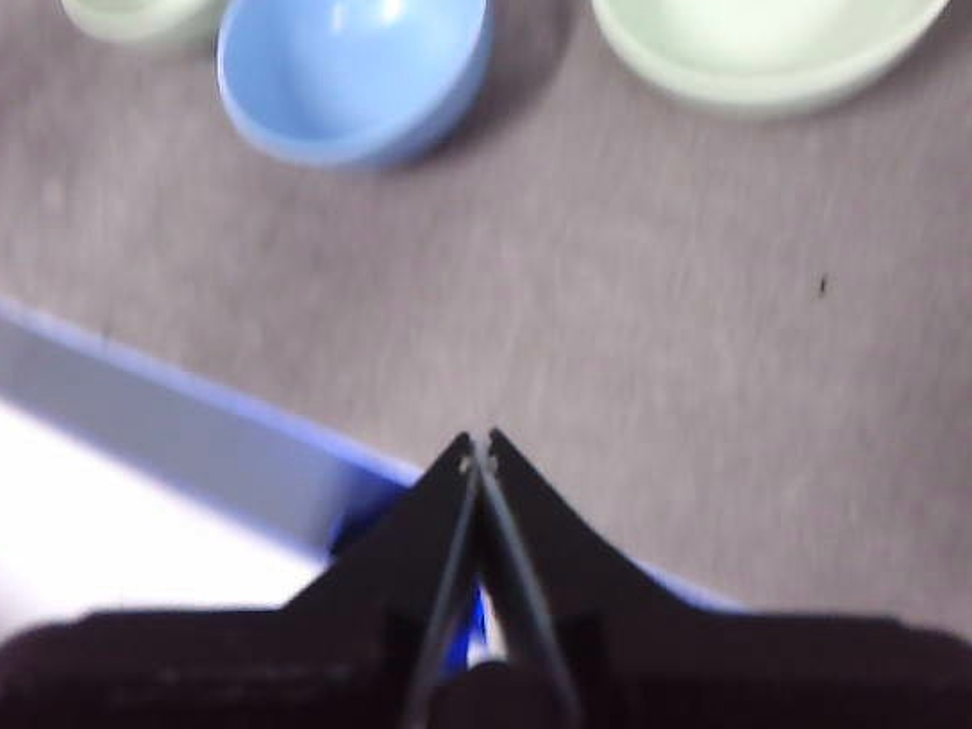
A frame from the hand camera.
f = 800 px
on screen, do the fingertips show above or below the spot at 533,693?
Above.

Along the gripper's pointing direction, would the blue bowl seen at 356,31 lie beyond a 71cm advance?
No.

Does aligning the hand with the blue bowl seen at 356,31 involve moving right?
No.

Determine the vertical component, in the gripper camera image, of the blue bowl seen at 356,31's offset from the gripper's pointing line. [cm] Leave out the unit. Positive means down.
-4.9

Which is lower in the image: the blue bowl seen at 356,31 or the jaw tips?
The jaw tips.

